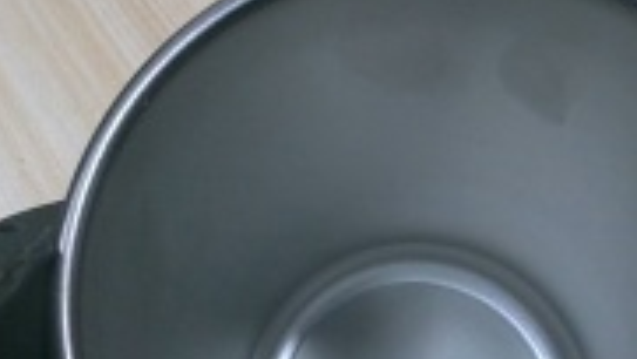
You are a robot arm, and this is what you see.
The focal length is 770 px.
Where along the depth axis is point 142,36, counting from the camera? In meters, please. Approximately 0.223 meters
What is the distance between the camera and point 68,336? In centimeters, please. Approximately 7.9 centimeters
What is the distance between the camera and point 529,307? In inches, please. Approximately 4.7 inches
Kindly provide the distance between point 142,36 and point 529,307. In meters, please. Approximately 0.147 meters
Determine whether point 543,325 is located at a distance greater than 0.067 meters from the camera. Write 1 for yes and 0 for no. 1
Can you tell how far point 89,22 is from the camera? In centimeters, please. Approximately 22.7 centimeters
